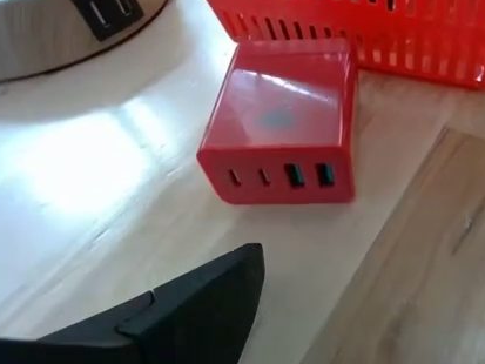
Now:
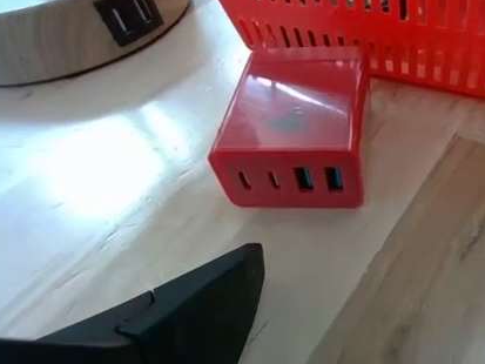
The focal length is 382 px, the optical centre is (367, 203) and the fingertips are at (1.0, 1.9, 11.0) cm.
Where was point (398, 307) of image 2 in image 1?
[392, 301]
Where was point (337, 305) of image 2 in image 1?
[330, 301]
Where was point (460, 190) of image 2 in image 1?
[451, 182]
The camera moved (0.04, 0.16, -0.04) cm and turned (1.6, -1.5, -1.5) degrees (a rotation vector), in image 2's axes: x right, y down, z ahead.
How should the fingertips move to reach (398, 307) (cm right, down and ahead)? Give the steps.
In image 1: (392, 301)
Lens distortion: small
With the camera's turn undone = (392, 301) rotated by (-1.6, 1.5, 1.5) degrees = (400, 313)
Shift in y = 313 - 307 = 6 px, too small to triangulate
Depth by eye ~ 9.4 cm
Right of the camera = (x - centre x) * depth / focal length = (398 - 367) * 9.4 / 382 = 0.8 cm
Down from the camera = (y - centre y) * depth / focal length = (307 - 203) * 9.4 / 382 = 2.6 cm
From the fingertips = (right, down, depth) - fingertips = (0.8, 2.6, 9.4) - (1.0, 1.9, 11.0) = (-0.2, 0.7, -1.6) cm
If I closed now, would that point be between the fingertips? yes
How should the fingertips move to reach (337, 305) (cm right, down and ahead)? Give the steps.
In image 1: (330, 301)
Lens distortion: small
With the camera's turn undone = (330, 301) rotated by (-1.6, 1.5, 1.5) degrees = (337, 311)
Shift in y = 311 - 305 = 6 px, too small to triangulate
Depth by eye ~ 9.5 cm
Right of the camera = (x - centre x) * depth / focal length = (337 - 367) * 9.5 / 382 = -0.7 cm
Down from the camera = (y - centre y) * depth / focal length = (305 - 203) * 9.5 / 382 = 2.5 cm
From the fingertips = (right, down, depth) - fingertips = (-0.7, 2.5, 9.5) - (1.0, 1.9, 11.0) = (-1.7, 0.6, -1.5) cm
If I closed now, would that point be between the fingertips? yes
